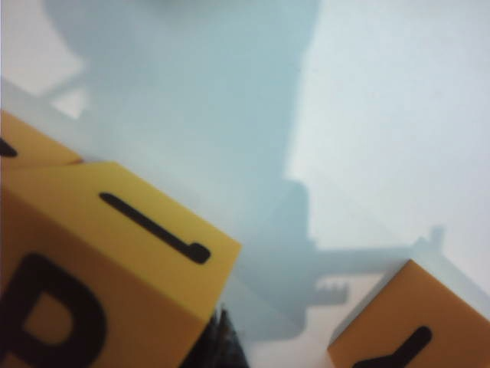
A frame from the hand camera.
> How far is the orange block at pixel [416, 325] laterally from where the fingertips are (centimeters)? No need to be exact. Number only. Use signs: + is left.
-6
